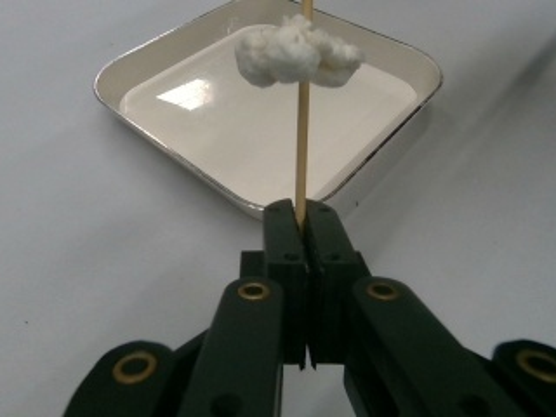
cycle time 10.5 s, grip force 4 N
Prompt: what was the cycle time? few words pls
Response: 10.5 s

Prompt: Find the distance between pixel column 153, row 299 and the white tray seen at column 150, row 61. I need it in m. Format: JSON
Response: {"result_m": 0.149}

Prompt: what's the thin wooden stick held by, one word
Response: Gripper

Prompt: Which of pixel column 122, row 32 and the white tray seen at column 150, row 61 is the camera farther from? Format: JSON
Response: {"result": "pixel column 122, row 32"}

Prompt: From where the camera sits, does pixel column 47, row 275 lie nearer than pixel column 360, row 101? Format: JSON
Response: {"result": true}

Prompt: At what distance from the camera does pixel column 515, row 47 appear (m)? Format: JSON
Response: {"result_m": 0.263}

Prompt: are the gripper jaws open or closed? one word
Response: Closed

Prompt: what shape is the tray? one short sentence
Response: It's a four-sided tray with rounded corners.

